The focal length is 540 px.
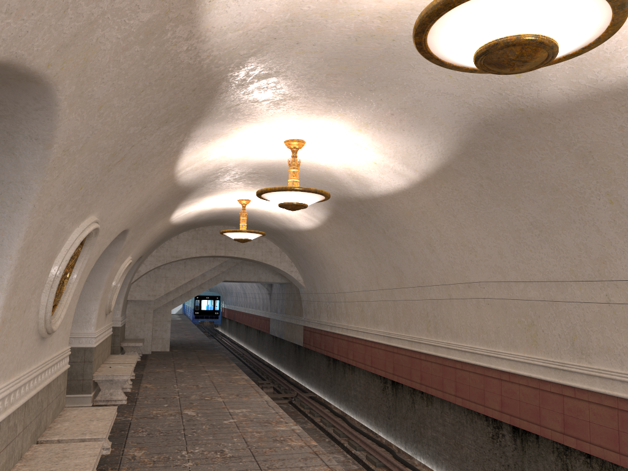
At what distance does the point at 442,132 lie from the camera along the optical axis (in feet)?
19.8

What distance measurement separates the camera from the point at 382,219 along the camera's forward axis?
371 inches

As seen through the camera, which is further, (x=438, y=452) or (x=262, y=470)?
(x=438, y=452)

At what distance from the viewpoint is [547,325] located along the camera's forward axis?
6.51 m

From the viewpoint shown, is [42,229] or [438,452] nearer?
[42,229]

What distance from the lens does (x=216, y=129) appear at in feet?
19.8

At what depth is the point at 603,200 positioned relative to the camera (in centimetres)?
512

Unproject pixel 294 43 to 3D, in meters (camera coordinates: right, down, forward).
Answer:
(-0.15, -1.52, 4.30)

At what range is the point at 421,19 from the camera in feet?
8.62

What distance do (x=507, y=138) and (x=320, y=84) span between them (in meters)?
1.96

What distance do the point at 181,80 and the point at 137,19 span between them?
4.16ft

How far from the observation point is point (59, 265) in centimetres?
471

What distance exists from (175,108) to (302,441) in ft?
15.6

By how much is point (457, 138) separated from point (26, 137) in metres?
4.38

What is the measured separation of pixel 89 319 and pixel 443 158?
6493 mm

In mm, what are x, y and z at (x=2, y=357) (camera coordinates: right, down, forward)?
(-2197, 862, 3831)

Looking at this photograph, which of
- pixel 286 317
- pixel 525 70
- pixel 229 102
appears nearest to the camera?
pixel 525 70

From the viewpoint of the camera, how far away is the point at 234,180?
977 centimetres

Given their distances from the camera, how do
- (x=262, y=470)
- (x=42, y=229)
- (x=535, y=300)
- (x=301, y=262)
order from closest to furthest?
(x=42, y=229), (x=262, y=470), (x=535, y=300), (x=301, y=262)

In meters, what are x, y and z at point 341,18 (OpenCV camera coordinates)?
(0.21, -1.61, 4.02)

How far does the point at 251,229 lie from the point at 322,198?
9.32m

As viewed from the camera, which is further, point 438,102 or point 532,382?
point 532,382

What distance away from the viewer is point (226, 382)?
471 inches
